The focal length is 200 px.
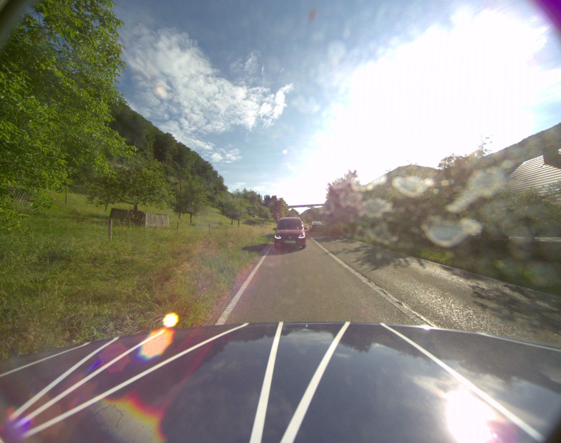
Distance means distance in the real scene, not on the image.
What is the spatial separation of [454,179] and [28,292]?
2121 cm

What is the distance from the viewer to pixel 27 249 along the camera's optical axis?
15.5ft

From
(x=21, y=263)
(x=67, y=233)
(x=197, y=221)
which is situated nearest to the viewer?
(x=21, y=263)

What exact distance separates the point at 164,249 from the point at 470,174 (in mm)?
19307

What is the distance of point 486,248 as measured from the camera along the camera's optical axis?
8142mm

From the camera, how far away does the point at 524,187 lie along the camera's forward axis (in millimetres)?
17680

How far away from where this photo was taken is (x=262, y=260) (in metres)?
8.60

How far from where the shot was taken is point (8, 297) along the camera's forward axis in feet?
10.8

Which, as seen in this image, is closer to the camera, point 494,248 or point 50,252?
point 50,252

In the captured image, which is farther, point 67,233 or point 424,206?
point 424,206

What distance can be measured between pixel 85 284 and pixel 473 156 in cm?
1969

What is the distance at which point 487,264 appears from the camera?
7.07 m

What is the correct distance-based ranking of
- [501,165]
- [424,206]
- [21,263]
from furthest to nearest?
[501,165] > [424,206] > [21,263]

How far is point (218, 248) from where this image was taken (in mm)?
9388

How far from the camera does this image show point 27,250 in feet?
14.9

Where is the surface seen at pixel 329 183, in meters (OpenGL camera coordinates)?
(7.16, 5.99, -29.35)

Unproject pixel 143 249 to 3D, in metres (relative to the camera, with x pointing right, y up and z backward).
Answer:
(-4.55, -0.84, -6.51)

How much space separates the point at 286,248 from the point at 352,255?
13.8ft

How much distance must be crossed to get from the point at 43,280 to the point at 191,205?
58.6 feet

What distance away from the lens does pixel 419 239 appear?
1069 centimetres

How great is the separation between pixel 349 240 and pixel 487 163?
10.6 metres

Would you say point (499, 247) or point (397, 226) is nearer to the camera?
point (499, 247)

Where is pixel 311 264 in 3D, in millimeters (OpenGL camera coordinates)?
(1124, -1544, -7428)
